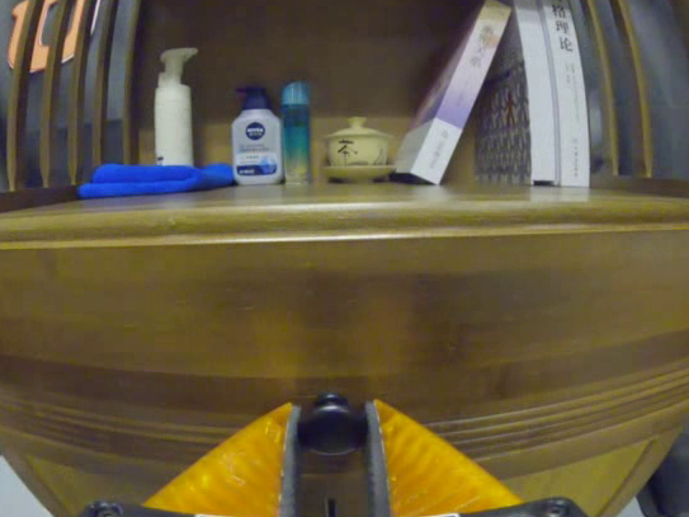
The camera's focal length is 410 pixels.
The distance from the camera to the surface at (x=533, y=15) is 31.3cm.
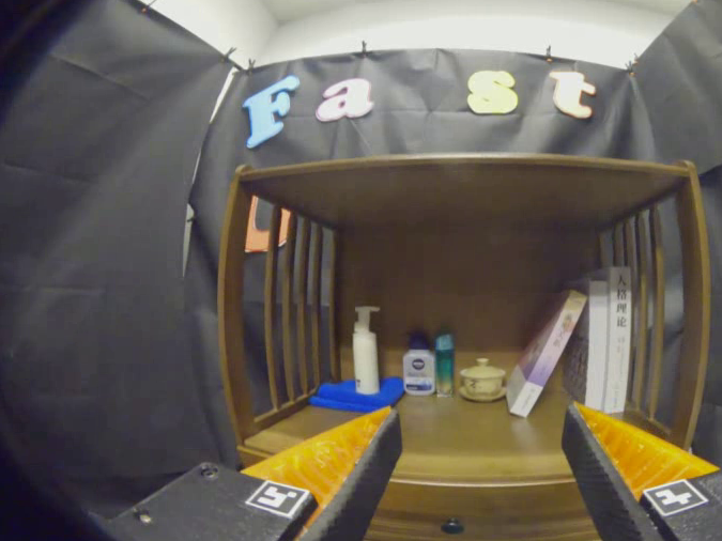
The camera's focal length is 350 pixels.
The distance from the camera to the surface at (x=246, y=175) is 41.2cm.
